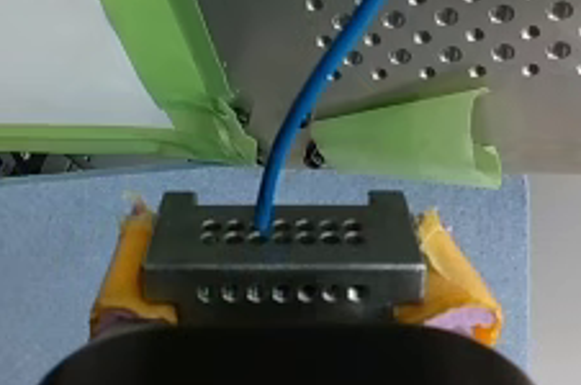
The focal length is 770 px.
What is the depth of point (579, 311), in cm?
62.6
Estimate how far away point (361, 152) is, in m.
0.365
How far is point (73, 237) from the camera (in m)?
0.457
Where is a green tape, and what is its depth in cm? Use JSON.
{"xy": [407, 139], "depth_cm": 35.0}
